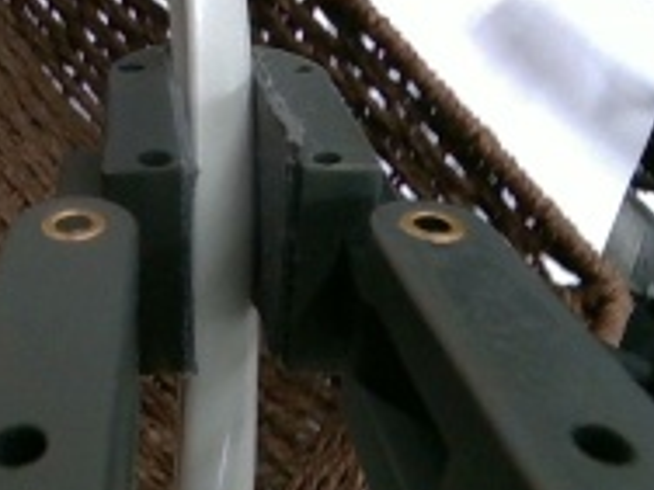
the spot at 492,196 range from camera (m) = 0.226
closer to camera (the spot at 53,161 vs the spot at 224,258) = spot at 224,258
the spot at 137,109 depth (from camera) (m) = 0.096
